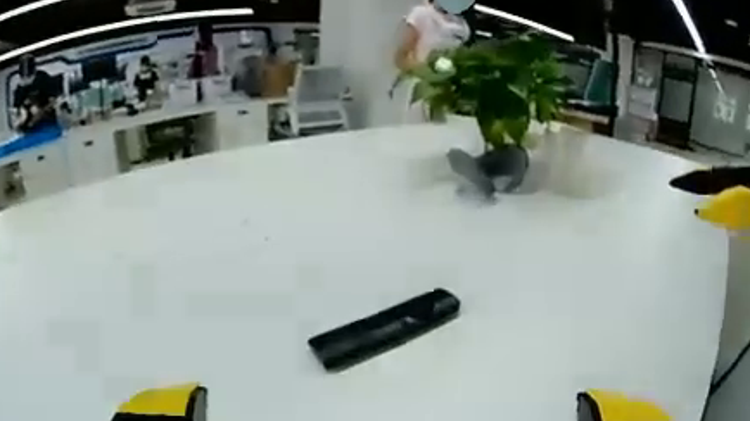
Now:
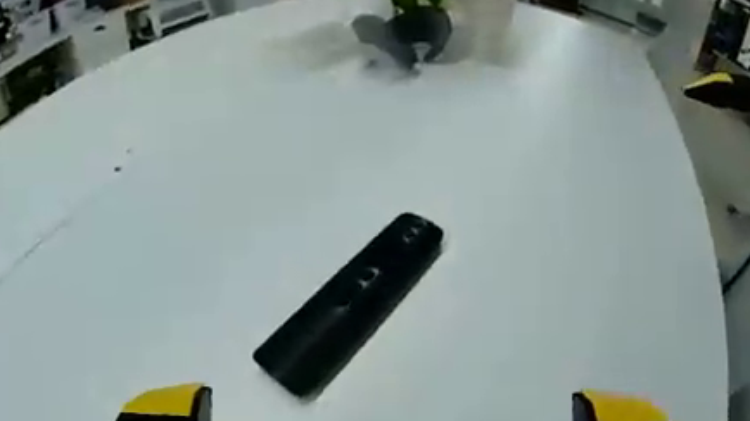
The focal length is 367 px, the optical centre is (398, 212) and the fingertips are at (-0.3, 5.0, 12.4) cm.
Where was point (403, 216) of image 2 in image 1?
[438, 290]
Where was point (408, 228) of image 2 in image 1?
[440, 297]
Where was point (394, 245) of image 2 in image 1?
[429, 305]
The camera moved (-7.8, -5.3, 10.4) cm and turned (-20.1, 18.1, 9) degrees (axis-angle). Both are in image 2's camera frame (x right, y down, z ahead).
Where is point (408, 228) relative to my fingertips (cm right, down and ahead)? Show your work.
In image 1: (440, 297)
Lens distortion: small
With the camera's turn undone = (440, 297) rotated by (20.1, -18.1, -9) degrees = (325, 168)
Parallax in x = 325 - 408 = -83 px
Pixels from centre = 325 - 398 = -73 px
Depth = (focal length · move right - pixels from centre · move ahead) / parallax = (367 · (-7.8) - (-73) · 10.4) / (-83) = (-2862.6 - (-759.2)) / (-83) = -2103.4 / (-83) = 25.3 cm
Right of the camera = (x - centre x) · depth / focal length = (408 - 398) · 25.3 / 367 = 0.7 cm
Down from the camera = (y - centre y) · depth / focal length = (228 - 212) · 25.3 / 367 = 1.1 cm
From the fingertips = (right, down, depth) - fingertips = (0.7, 1.1, 25.3) - (-0.3, 5.0, 12.4) = (1.0, -3.9, 12.9) cm
Between the fingers? no
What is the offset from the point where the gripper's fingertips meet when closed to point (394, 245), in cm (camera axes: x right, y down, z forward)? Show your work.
In image 1: (429, 305)
Lens distortion: small
With the camera's turn undone = (429, 305) rotated by (20.1, -18.1, -9) degrees = (315, 178)
Parallax in x = 315 - 394 = -79 px
Pixels from centre = 315 - 398 = -83 px
Depth = (focal length · move right - pixels from centre · move ahead) / parallax = (367 · (-7.8) - (-83) · 10.4) / (-79) = (-2862.6 - (-863.2)) / (-79) = -1999.4 / (-79) = 25.3 cm
Right of the camera = (x - centre x) · depth / focal length = (394 - 398) · 25.3 / 367 = -0.3 cm
Down from the camera = (y - centre y) · depth / focal length = (245 - 212) · 25.3 / 367 = 2.3 cm
From the fingertips = (right, down, depth) - fingertips = (-0.3, 2.3, 25.3) - (-0.3, 5.0, 12.4) = (0.0, -2.7, 12.9) cm
Between the fingers? no
